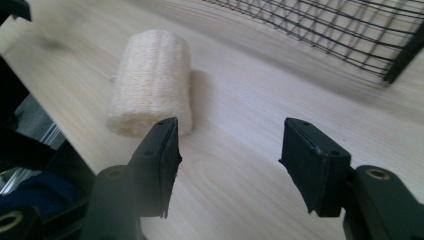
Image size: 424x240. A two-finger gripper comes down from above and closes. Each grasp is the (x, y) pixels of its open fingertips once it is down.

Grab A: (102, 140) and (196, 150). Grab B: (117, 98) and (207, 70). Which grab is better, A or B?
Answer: B

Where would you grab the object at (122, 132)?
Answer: [[180, 134], [191, 36]]

